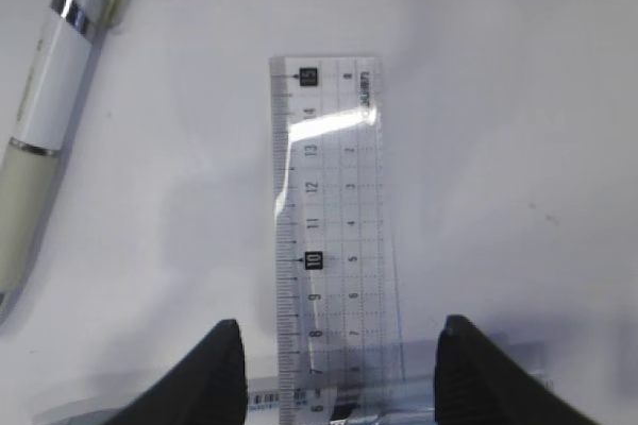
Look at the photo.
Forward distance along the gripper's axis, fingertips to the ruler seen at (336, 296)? around 1.0 inches
